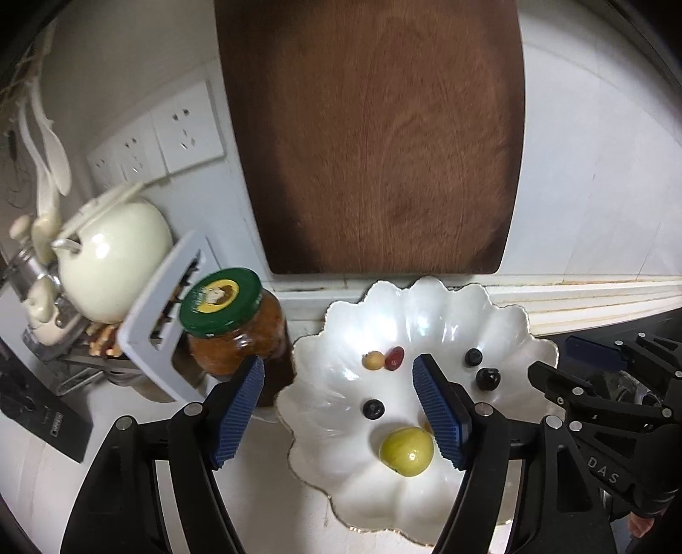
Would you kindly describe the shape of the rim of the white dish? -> The rim is scalloped, with rounded lobes like the petals of a flower.
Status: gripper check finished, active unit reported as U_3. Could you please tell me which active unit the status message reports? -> The status message reports the active unit as U_3.
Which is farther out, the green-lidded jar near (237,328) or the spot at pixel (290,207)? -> the spot at pixel (290,207)
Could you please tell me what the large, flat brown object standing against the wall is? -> It appears to be a wooden board, such as a cutting board.
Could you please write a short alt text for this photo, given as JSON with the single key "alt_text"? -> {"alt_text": "Robot gripper fingers over a white dish holding a few small fruits, with a jar and a wooden board nearby on a kitchen counter."}
